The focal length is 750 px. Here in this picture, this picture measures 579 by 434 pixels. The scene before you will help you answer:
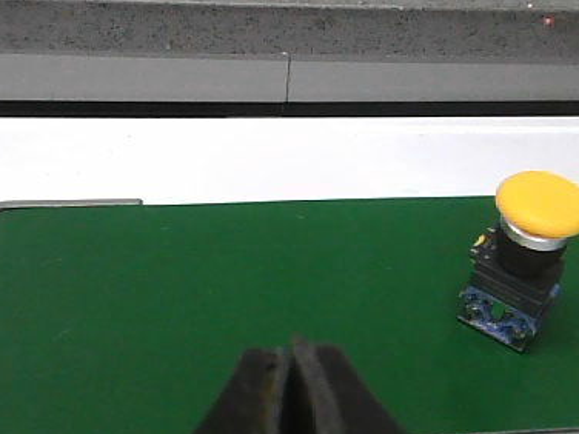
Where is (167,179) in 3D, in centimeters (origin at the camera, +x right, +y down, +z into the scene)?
(-8.5, -2.6, 52.6)

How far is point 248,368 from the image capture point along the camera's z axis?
0.355 feet

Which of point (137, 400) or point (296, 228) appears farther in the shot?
point (296, 228)

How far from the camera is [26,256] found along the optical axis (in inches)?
14.49

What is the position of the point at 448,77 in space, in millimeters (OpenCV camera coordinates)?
(125, -109, 595)

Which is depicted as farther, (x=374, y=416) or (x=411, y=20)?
(x=411, y=20)

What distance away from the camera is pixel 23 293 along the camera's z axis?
1.151 ft

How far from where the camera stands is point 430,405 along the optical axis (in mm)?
318

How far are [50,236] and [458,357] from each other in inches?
8.15

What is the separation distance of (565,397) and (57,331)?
223 mm

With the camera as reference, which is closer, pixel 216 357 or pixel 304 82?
pixel 216 357

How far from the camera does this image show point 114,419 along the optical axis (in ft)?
1.00

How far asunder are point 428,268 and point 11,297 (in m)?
0.20

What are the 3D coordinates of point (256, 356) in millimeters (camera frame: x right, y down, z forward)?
(-5, 21, 113)

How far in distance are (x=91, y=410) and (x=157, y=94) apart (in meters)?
0.32

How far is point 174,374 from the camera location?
32.3cm

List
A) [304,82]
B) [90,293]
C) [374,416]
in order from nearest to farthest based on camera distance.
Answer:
[374,416] → [90,293] → [304,82]

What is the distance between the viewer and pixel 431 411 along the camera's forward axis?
1.039 ft

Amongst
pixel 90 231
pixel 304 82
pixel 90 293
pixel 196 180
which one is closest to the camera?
pixel 90 293

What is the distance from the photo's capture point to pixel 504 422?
0.32m

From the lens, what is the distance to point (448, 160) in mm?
564

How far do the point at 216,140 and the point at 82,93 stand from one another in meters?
0.11

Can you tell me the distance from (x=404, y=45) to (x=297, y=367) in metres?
0.48
